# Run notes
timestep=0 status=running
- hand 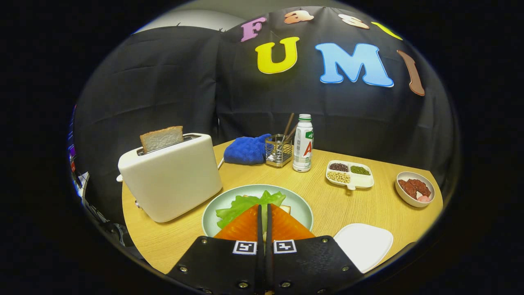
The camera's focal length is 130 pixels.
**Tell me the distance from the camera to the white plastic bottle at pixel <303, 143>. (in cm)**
40.0 cm

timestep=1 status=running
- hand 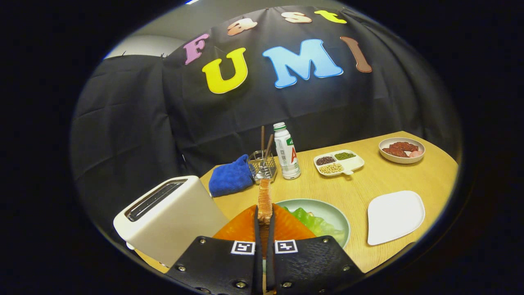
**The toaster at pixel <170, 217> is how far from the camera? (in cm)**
12.6 cm

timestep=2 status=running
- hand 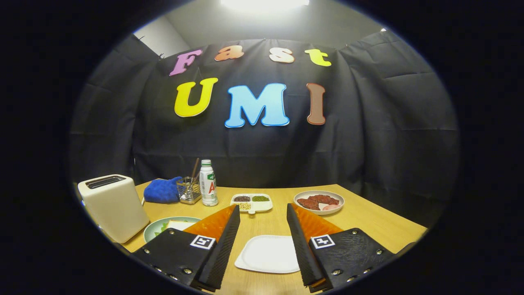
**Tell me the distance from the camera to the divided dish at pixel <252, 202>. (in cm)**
49.8 cm

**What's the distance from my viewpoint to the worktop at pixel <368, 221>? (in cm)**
27.6 cm

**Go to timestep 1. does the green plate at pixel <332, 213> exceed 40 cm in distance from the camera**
no

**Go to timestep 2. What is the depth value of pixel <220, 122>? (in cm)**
71.9 cm

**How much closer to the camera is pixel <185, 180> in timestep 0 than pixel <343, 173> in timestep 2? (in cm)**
49.8 cm

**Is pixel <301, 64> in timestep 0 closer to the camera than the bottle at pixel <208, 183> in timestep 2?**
no

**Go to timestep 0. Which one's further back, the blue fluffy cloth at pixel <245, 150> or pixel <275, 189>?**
the blue fluffy cloth at pixel <245, 150>

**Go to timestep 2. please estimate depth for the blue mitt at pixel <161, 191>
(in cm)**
40.9 cm

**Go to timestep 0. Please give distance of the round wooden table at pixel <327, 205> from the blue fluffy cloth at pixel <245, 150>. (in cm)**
35.8 cm

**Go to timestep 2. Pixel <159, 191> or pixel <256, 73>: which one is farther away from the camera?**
pixel <256, 73>

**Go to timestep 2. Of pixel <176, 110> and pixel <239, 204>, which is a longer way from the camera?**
pixel <176, 110>

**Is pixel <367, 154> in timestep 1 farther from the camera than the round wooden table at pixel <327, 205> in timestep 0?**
yes

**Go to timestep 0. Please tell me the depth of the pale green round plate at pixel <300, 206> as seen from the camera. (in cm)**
24.2 cm

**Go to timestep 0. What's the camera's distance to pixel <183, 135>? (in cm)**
28.3 cm

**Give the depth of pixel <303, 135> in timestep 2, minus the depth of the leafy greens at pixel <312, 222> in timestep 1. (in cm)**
53.5 cm

